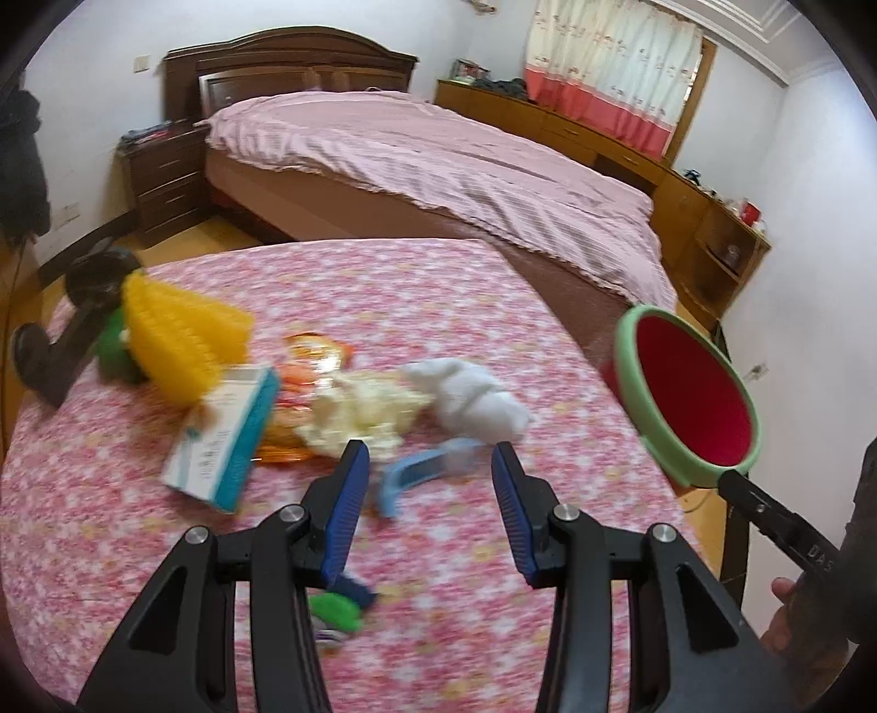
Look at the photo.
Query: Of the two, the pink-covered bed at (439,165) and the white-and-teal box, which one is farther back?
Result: the pink-covered bed
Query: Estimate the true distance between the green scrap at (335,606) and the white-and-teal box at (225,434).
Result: 10.4cm
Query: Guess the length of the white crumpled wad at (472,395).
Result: 7.2cm
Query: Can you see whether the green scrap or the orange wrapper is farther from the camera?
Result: the orange wrapper
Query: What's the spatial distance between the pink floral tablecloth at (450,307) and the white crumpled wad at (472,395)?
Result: 13.0cm
